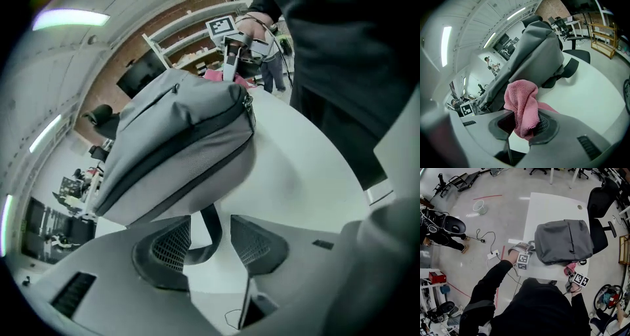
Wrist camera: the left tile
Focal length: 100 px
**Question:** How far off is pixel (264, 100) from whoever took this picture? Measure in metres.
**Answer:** 0.227 m.

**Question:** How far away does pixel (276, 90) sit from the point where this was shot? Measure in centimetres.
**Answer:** 135.3 cm.

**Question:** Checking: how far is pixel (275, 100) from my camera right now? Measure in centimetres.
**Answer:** 21.0 cm.

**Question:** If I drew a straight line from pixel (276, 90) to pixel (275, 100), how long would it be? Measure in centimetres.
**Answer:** 196.6 cm.

